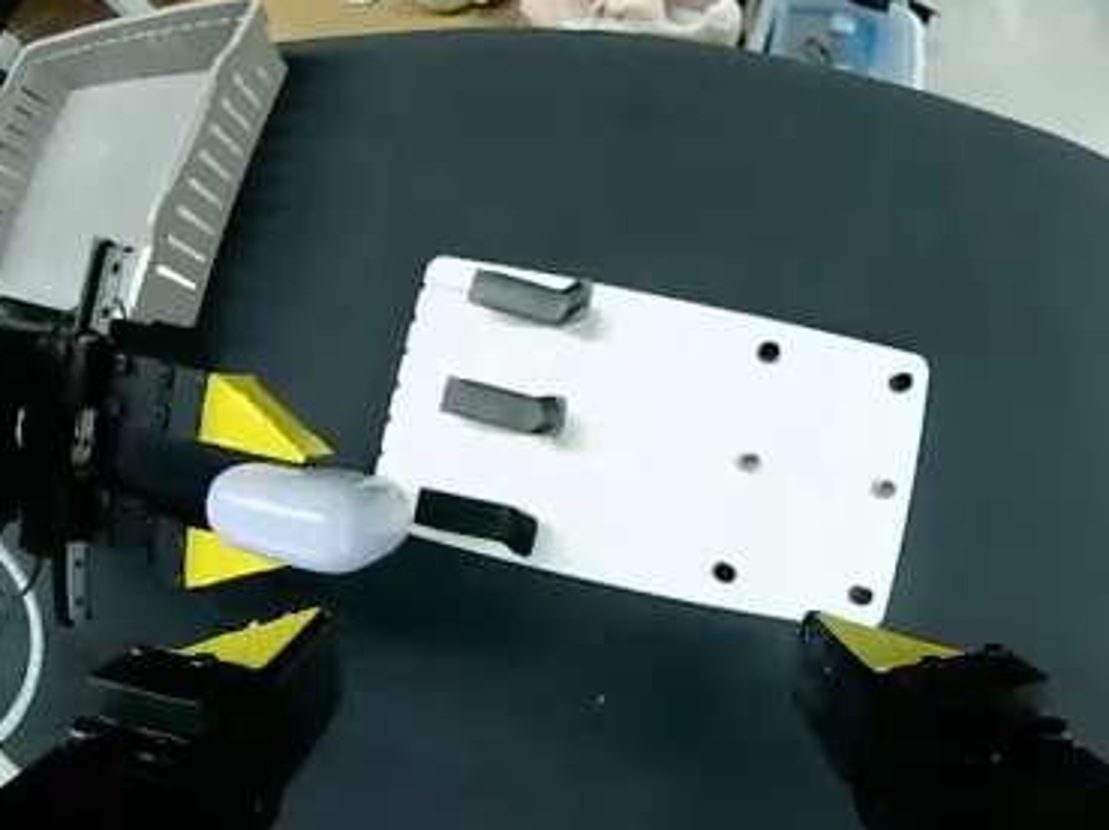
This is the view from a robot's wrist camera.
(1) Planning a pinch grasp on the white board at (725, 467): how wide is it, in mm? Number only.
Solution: 158
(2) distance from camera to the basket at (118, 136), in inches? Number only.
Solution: 17
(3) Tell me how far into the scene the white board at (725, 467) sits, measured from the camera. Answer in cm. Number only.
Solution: 33
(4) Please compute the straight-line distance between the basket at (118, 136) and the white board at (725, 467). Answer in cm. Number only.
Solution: 57
